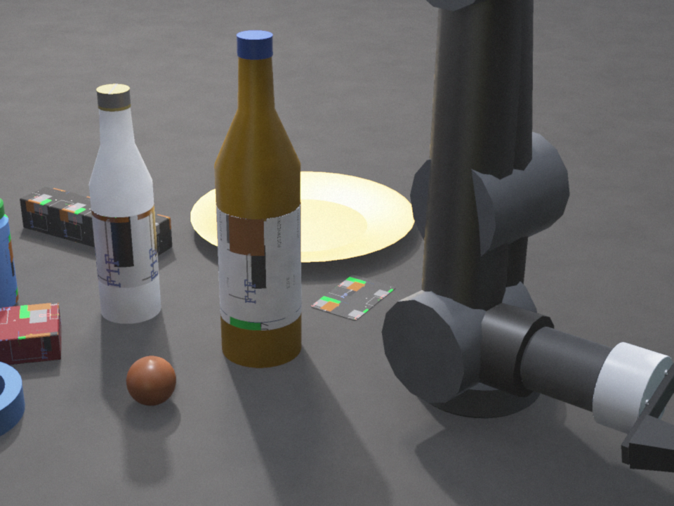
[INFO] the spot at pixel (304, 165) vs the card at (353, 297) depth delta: 14 in
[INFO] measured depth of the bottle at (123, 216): 40 in
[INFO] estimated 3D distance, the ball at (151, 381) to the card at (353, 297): 11 in
